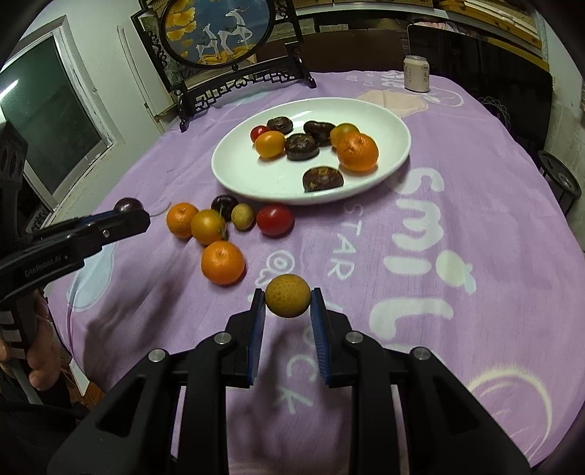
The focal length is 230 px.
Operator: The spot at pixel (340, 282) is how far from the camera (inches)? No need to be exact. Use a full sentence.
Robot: From where the picture was taken, the spot at pixel (340, 282) is about 7 inches away.
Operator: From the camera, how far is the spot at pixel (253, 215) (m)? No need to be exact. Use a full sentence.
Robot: Seen from the camera, the spot at pixel (253, 215) lies at a depth of 0.22 metres.
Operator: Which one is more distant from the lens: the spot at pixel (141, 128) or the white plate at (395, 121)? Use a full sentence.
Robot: Between the white plate at (395, 121) and the spot at pixel (141, 128), the one that lies farther from the camera is the spot at pixel (141, 128).
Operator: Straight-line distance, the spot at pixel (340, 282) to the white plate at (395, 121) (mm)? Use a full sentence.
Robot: A string stretched from the spot at pixel (340, 282) to the white plate at (395, 121) would measure 230 millimetres.
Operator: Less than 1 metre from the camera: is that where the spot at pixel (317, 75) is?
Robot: Yes.
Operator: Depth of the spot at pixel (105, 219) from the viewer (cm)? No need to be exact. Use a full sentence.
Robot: The depth of the spot at pixel (105, 219) is 11 centimetres.
